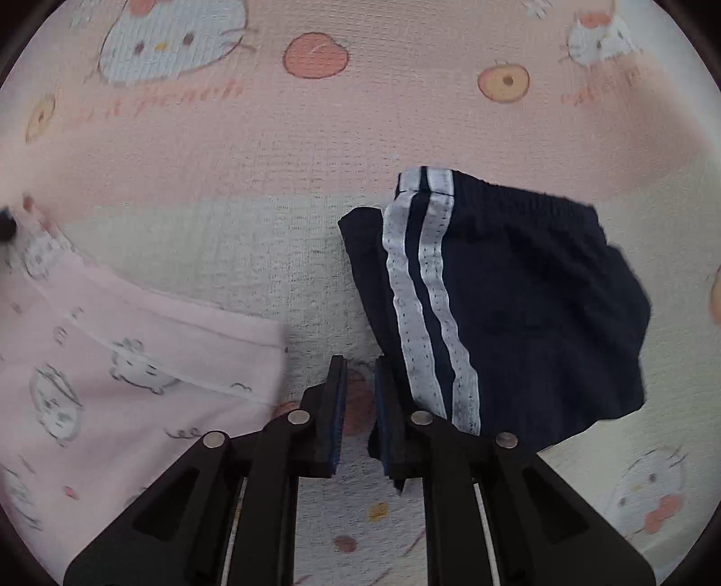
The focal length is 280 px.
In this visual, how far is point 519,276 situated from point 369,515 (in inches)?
5.08

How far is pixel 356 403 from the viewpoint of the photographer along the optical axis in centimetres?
10.8

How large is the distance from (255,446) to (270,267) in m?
0.077

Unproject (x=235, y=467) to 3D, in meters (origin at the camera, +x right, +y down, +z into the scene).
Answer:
(-0.031, 0.044, 0.056)

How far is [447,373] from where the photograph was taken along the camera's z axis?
0.089 m

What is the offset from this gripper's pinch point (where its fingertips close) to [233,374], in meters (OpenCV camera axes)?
(-0.050, -0.005, -0.028)

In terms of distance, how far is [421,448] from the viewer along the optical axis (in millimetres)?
60

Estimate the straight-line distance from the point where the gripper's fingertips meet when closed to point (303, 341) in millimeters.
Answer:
33

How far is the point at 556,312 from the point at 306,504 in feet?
0.486

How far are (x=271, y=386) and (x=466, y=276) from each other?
0.296 ft

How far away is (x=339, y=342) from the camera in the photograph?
0.115 m

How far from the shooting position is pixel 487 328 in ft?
0.344

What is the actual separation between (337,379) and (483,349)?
59mm

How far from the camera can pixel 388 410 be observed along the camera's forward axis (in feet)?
0.238

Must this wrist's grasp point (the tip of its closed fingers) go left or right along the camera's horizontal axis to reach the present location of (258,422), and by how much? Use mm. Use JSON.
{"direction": "left", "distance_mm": 39}

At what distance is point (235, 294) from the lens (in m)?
0.112

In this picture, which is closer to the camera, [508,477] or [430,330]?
[508,477]

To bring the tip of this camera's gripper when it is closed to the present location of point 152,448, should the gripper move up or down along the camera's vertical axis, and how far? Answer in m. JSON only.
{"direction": "down", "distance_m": 0.029}

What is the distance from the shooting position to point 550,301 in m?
0.116

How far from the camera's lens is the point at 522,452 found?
5.1cm

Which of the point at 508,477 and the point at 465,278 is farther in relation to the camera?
the point at 465,278

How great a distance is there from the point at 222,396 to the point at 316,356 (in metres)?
0.043

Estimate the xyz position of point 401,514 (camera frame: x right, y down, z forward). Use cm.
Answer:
(2.1, 9.8, 9.5)

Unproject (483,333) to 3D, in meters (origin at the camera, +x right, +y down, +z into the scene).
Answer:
(0.052, 0.015, 0.103)
